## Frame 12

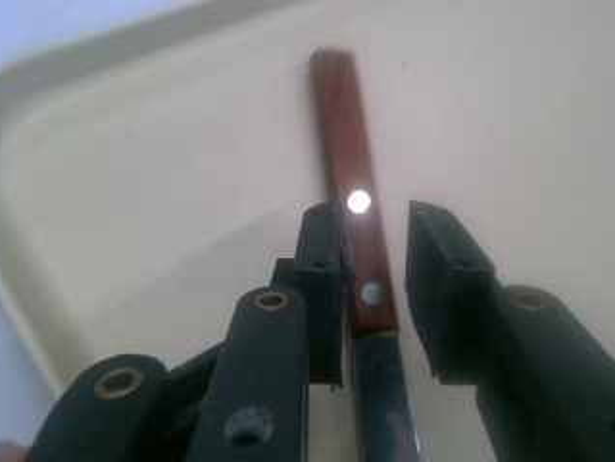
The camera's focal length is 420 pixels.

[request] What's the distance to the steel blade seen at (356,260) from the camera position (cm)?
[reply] 10.1
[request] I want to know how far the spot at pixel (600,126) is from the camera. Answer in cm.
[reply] 16.6
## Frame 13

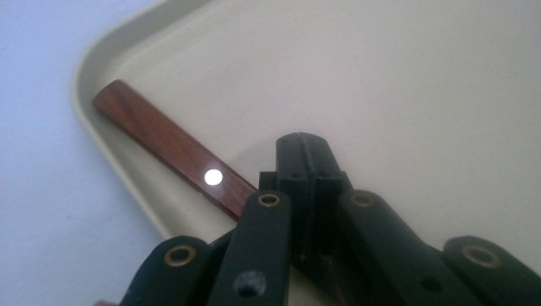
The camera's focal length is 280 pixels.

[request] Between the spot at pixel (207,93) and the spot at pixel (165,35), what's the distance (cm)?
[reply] 4.0
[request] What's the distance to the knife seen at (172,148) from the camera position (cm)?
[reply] 10.9
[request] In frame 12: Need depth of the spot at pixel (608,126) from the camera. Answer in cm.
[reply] 16.6
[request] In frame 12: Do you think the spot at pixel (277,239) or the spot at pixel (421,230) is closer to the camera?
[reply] spot at pixel (421,230)
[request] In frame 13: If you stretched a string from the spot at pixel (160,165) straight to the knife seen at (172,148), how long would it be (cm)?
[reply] 1.0
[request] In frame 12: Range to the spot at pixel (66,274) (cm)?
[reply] 11.1
